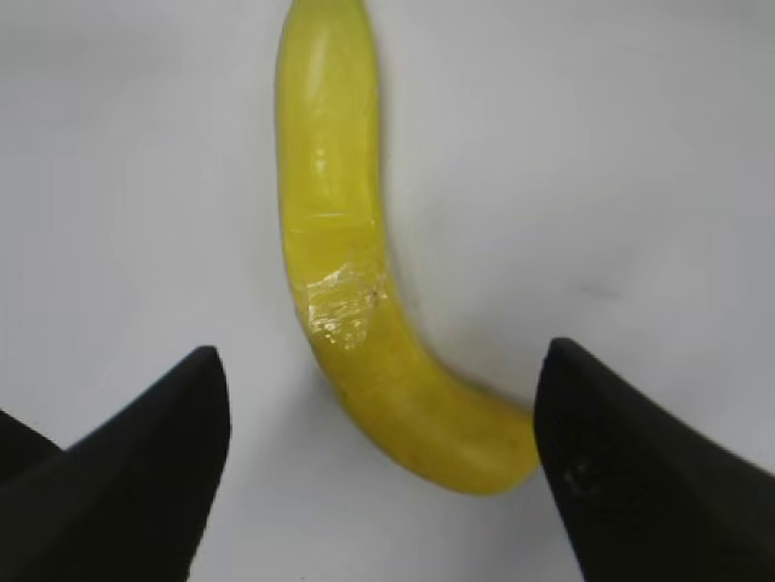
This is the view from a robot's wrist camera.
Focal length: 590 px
Along the viewing direction, how far away is the banana at pixel column 442, row 427 (mm)? Number only.
Answer:
189
Is the banana at pixel column 442, row 427 sitting left or right of the fingertips?
Answer:
right
In the wrist-mounted camera's frame, is an up or a down shift needed to point at the banana at pixel column 442, row 427?
Answer:
down
